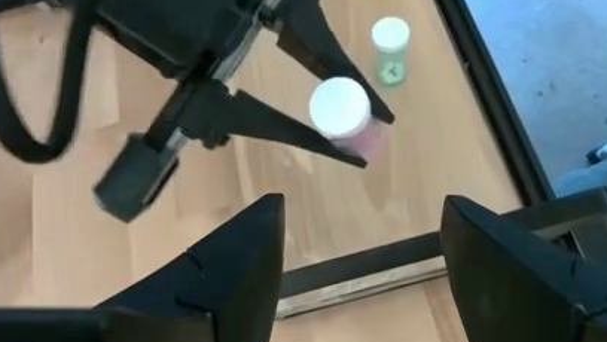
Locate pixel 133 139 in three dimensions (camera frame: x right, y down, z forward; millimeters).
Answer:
(-72, -14, 206)

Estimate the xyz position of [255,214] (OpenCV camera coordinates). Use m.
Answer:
(-0.009, 0.008, 0.095)

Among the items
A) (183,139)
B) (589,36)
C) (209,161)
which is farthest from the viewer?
(589,36)

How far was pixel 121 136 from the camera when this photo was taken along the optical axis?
47.5 centimetres

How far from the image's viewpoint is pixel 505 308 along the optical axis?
7.8 cm

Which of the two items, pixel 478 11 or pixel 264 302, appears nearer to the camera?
pixel 264 302

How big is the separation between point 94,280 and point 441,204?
303 mm

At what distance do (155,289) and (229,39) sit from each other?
162mm

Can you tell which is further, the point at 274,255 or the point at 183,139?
the point at 183,139

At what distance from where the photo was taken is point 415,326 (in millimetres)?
374

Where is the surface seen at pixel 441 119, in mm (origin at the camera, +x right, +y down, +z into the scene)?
(109, -41, 374)

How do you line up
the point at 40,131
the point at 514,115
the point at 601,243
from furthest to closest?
the point at 40,131 > the point at 514,115 > the point at 601,243

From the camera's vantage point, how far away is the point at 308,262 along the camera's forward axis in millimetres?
359

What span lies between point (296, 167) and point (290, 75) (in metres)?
0.084

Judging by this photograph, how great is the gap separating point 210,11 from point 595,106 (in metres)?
1.334

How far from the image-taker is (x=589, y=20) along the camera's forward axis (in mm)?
1298

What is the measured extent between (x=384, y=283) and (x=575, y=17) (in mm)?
1303

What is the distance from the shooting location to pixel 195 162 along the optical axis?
0.452 meters

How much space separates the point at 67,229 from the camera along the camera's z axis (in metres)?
0.454

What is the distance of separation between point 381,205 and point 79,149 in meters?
0.306

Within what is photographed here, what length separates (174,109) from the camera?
0.212 meters

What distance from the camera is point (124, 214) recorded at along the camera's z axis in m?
0.205
